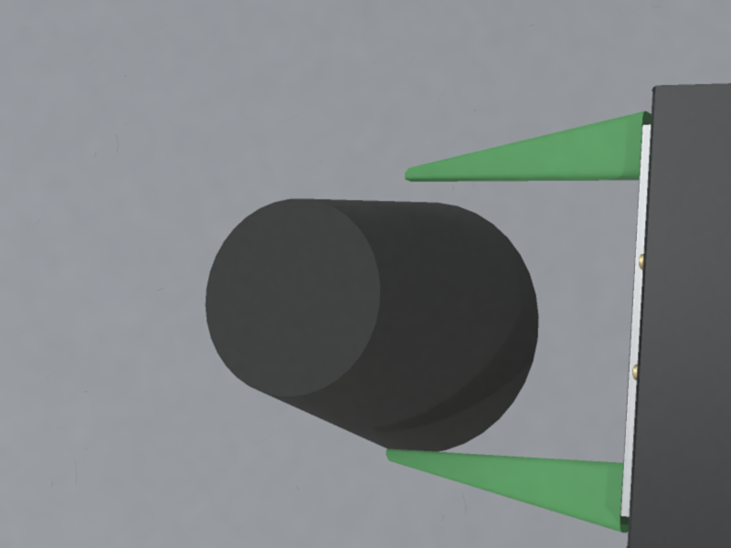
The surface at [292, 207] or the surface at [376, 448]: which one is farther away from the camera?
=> the surface at [376, 448]
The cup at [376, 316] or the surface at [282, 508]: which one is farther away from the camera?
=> the surface at [282, 508]
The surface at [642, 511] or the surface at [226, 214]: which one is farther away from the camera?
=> the surface at [226, 214]
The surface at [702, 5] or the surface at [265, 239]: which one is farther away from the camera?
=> the surface at [702, 5]
